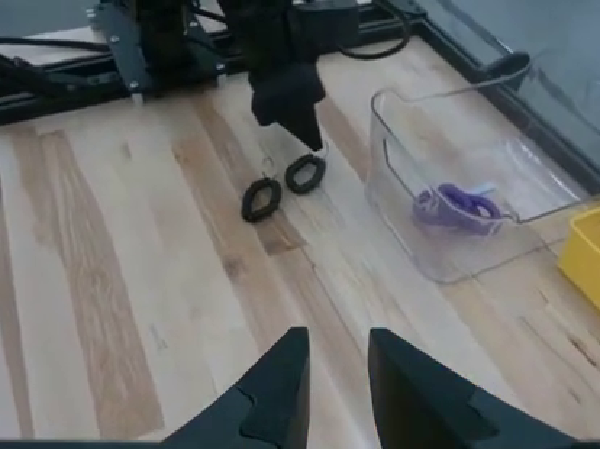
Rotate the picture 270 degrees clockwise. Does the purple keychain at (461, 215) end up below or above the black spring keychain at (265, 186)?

above

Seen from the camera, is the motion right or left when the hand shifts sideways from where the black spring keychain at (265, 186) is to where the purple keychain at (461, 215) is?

right

